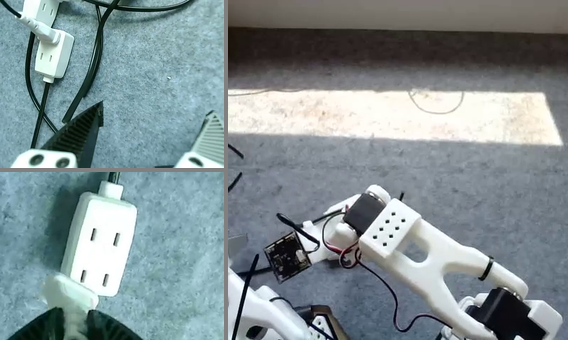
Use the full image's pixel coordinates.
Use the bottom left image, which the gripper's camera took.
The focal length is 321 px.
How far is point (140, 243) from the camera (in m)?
0.184
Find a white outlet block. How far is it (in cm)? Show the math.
Position in the image: (100, 243)
Opposite edges: (70, 229), (130, 245)
Apparent size = √((130 - 70)² + (245 - 229)²) = 62 px
True size ≈ 3.2 cm
Depth = focal length · true size / apparent size = 321 · 3.2 / 62 = 16.6 cm
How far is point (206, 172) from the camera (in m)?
0.176
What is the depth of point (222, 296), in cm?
20.8
